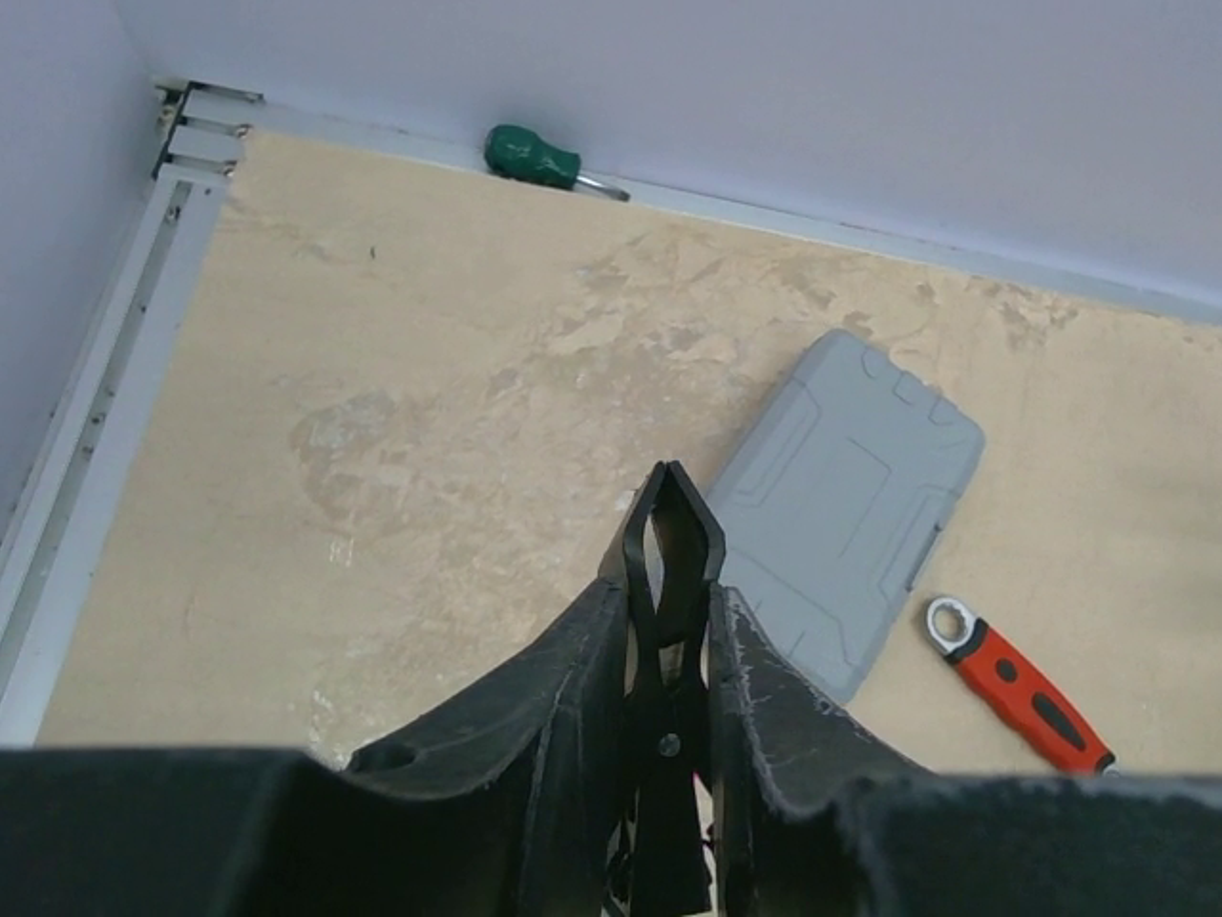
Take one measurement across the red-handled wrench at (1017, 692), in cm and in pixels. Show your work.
Actual size: about 3.6 cm
Endpoints: (996, 714), (1039, 671)
Apparent size = sqrt((1039 - 996)^2 + (714 - 671)^2) = 61 px
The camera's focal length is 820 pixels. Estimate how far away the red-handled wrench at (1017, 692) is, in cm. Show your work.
Depth = focal length * actual size / apparent size = 820 * 3.6 / 61 = 48.4 cm
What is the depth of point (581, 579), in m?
0.44
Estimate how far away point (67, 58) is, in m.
0.42
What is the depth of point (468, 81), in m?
0.50
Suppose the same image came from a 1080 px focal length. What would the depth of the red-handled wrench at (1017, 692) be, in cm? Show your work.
Depth = focal length * actual size / apparent size = 1080 * 3.6 / 61 = 63.7 cm
